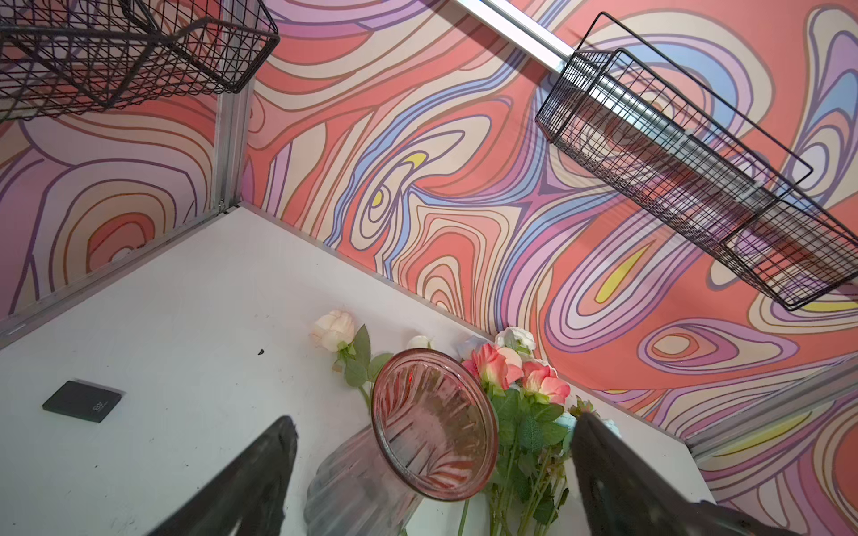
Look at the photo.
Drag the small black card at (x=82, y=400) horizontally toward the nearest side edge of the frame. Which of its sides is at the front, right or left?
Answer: left
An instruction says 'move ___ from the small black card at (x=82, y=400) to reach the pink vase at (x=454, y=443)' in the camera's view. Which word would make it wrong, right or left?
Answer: left
